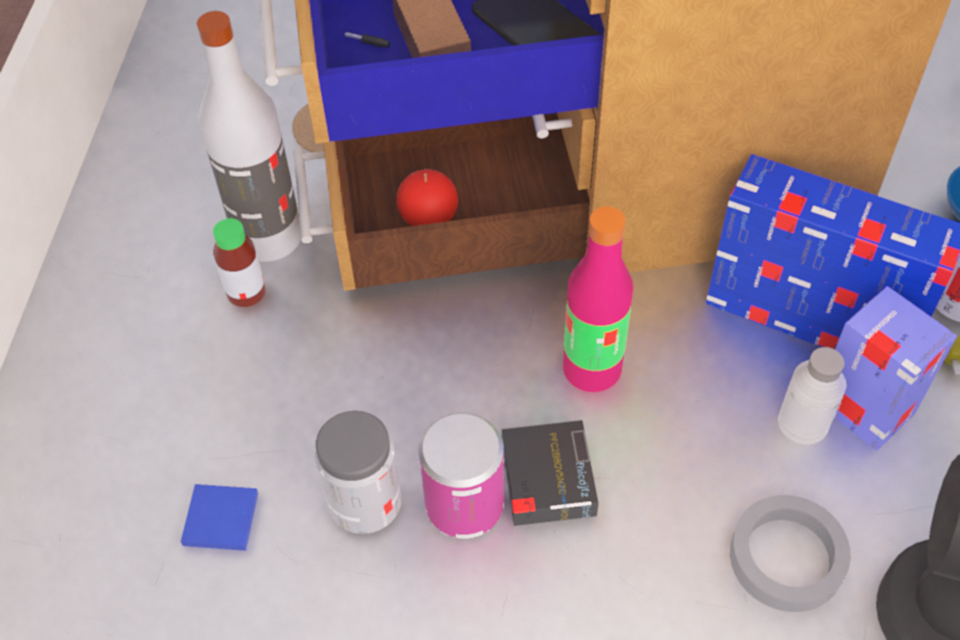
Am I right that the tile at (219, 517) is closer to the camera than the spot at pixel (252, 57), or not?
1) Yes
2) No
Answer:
1
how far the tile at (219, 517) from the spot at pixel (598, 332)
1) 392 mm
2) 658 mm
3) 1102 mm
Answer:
1
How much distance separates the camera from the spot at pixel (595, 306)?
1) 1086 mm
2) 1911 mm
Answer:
1
